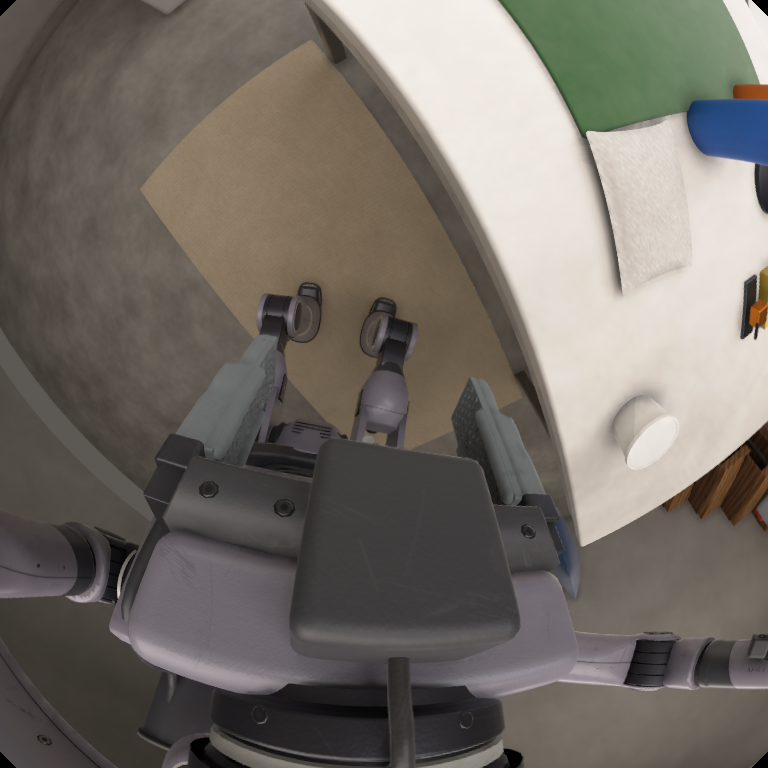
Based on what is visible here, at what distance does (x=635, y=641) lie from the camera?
0.761 ft

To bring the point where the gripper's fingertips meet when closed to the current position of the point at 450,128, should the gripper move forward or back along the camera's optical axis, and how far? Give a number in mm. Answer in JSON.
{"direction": "forward", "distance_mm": 97}

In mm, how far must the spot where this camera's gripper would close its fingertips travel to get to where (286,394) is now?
1395

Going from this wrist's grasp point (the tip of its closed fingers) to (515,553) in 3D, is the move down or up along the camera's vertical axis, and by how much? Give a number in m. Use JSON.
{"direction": "down", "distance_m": 0.043}

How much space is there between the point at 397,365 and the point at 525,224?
507 millimetres

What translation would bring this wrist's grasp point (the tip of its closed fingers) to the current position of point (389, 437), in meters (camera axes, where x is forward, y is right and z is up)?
(0.624, 0.020, -0.134)

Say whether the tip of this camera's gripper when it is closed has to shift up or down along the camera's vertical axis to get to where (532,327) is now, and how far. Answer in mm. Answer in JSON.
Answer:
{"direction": "up", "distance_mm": 72}

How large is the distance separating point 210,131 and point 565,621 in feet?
4.659

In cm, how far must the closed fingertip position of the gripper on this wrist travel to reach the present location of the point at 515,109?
33.9

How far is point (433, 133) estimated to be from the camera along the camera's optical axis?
26.1cm

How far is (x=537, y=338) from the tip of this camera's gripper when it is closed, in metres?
0.323

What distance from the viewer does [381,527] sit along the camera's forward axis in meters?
0.042

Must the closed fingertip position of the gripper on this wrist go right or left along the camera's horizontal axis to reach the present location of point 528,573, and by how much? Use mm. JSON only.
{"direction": "right", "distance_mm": 41}

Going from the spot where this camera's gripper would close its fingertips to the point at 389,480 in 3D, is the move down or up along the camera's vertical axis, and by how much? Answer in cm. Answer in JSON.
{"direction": "down", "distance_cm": 1.7}

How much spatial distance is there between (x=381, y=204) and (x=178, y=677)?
1329 millimetres

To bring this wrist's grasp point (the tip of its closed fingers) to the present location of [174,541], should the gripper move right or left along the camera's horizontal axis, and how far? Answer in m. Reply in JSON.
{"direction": "left", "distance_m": 0.034}

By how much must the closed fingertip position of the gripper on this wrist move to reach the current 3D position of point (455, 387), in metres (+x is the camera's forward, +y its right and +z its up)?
(1.290, 0.335, -0.018)

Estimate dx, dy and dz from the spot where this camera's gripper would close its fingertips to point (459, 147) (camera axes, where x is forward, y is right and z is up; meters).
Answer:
(0.109, 0.086, 0.247)

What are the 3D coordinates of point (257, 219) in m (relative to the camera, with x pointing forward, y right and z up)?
(1.022, -0.471, 0.612)

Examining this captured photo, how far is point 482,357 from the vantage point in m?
1.360
